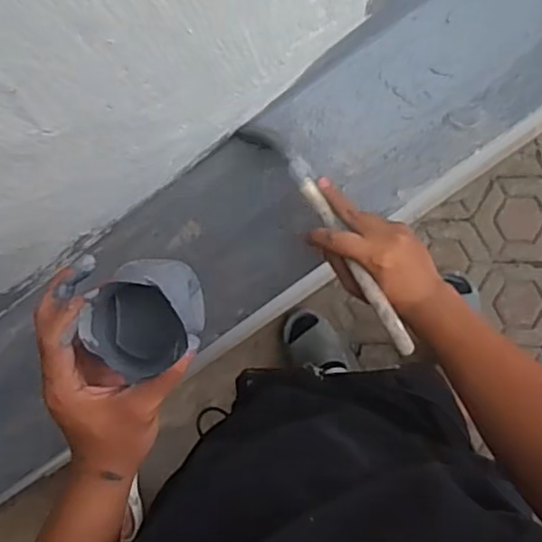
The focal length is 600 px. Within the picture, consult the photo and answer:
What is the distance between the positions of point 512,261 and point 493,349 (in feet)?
3.204

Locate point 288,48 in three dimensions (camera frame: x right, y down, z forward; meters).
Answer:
(0.014, -0.180, 0.494)

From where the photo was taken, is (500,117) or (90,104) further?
(500,117)

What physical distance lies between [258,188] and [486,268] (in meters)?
0.911

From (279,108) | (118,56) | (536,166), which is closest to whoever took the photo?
(118,56)

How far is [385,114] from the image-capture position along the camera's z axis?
628 mm

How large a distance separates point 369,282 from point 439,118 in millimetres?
211

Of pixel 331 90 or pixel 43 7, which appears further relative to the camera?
pixel 331 90

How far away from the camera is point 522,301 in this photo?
4.568 feet

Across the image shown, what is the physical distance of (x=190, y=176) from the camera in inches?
24.96

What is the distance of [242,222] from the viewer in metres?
0.661

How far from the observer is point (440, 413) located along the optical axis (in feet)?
2.123

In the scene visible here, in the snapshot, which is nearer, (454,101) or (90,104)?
(90,104)

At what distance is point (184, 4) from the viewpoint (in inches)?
13.45

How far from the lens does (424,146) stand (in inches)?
24.84

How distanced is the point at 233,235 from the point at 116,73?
31.2 centimetres

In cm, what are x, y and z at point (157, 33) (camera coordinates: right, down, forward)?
(-6.5, -13.7, 35.6)

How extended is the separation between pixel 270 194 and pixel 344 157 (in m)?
0.088

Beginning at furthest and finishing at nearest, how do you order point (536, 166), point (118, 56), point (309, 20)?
point (536, 166) > point (309, 20) > point (118, 56)

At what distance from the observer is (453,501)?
0.349m

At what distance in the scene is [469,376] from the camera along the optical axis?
1.653 ft

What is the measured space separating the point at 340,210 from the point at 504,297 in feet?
3.196

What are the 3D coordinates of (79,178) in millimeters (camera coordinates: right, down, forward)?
(-148, -71, 471)
